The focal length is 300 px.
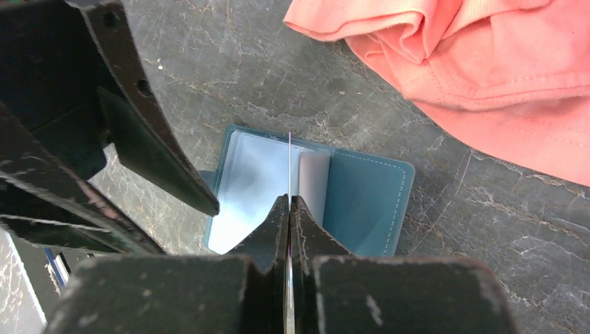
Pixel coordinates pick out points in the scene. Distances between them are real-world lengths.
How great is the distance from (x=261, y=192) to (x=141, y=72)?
107mm

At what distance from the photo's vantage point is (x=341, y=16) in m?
0.18

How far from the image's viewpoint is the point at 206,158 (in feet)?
0.84

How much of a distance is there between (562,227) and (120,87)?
23.1 centimetres

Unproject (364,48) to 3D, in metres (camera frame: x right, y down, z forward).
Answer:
(0.045, -0.076, 0.191)

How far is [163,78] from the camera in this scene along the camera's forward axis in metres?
0.28

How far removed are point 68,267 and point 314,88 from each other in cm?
35.4

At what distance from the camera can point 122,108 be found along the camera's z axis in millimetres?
152

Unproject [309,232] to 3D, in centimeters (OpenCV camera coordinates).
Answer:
(0.5, 2.0, 9.5)

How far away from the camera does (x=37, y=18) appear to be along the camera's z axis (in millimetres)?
120

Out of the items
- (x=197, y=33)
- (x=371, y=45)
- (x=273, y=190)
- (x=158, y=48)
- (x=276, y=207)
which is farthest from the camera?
(x=158, y=48)

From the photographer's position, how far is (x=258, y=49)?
23.6cm

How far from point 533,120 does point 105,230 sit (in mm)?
217

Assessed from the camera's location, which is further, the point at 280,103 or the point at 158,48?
the point at 158,48

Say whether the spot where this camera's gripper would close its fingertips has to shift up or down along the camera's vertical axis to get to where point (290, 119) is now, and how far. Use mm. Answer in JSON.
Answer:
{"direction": "up", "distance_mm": 53}

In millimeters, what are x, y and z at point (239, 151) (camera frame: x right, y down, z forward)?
(-41, -13, 228)

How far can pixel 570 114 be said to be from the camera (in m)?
0.14

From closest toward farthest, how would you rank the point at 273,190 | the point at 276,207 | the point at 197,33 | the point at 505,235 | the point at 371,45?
1. the point at 276,207
2. the point at 505,235
3. the point at 371,45
4. the point at 273,190
5. the point at 197,33

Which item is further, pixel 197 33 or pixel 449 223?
pixel 197 33

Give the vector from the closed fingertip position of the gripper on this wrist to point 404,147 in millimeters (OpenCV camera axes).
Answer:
(70, -29, 36)

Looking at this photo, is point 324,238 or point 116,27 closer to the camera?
point 324,238

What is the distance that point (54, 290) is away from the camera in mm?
353

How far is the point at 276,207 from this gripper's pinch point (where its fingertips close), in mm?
26

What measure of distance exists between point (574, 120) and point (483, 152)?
40mm

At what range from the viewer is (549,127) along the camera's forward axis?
14.8 centimetres

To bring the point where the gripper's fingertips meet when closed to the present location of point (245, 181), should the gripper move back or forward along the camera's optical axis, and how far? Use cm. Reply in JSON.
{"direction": "forward", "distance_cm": 7.5}

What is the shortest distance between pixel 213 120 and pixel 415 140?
0.529 feet
